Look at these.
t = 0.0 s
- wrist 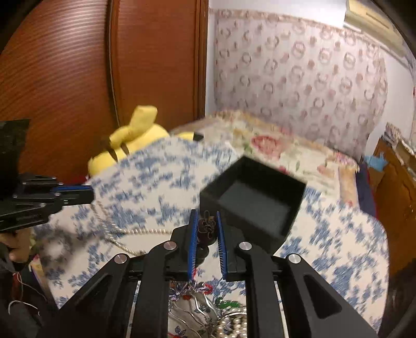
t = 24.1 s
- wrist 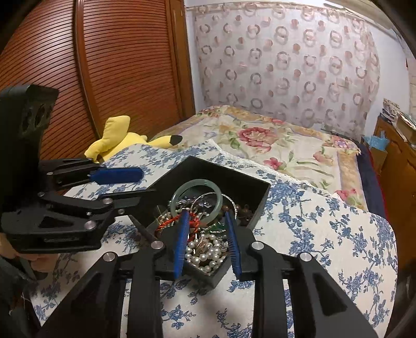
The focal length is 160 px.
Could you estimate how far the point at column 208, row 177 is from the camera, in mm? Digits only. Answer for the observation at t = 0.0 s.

324

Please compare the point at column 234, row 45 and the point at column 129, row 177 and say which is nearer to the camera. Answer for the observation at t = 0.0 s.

point at column 129, row 177

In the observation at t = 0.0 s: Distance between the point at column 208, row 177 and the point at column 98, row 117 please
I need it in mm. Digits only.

730

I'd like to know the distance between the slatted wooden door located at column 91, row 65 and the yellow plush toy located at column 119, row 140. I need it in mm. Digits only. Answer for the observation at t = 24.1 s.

479

